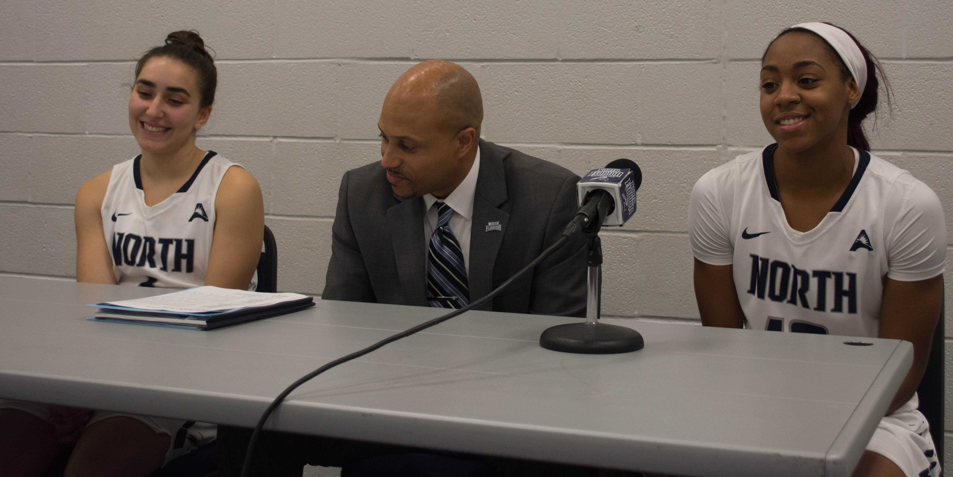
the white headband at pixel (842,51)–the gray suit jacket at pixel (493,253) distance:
2.5 ft
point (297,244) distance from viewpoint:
9.8 ft
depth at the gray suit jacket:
7.1 ft
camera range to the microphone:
5.0 ft
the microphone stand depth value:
5.3 ft
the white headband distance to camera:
6.7 ft
